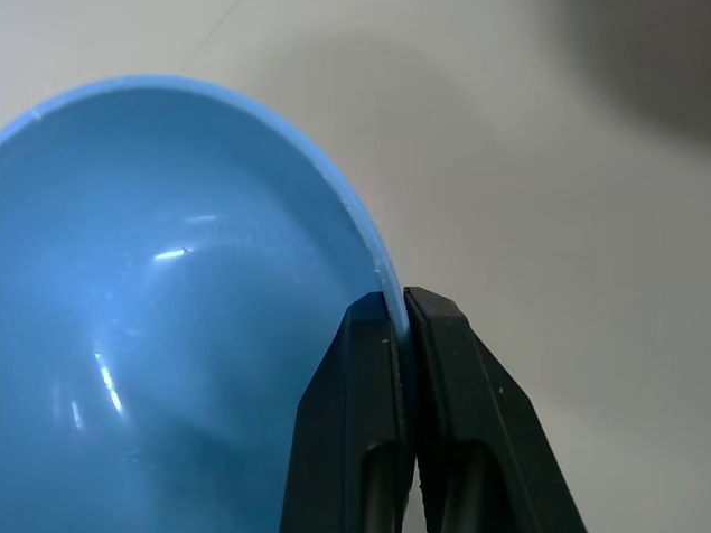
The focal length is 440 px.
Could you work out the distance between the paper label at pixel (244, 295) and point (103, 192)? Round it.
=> no paper label in view
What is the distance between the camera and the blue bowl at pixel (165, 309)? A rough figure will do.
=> 141 mm
